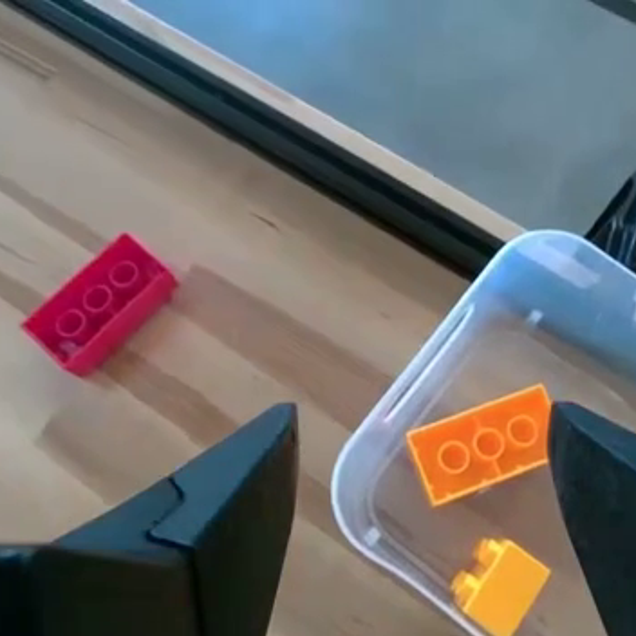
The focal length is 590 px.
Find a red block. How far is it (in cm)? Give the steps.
Pixel: (116, 291)
Endpoints: (50, 354), (152, 256)
Span in the image = √((152 − 50)² + (354 − 256)²) = 141 px
Actual span ≈ 6.5 cm
Depth = focal length × actual span / span in the image = 590 × 6.5 / 141 = 27.2 cm
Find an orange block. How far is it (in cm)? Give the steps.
Pixel: (477, 448)
Endpoints: (473, 409), (500, 481)
Span in the image = √((500 − 473)² + (481 − 409)²) = 77 px
Actual span ≈ 3.2 cm
Depth = focal length × actual span / span in the image = 590 × 3.2 / 77 = 24.5 cm
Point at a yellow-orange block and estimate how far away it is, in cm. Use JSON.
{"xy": [497, 588], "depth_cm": 22.4}
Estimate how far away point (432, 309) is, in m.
0.301
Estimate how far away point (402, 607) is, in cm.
25.3
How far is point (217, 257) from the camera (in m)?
0.309
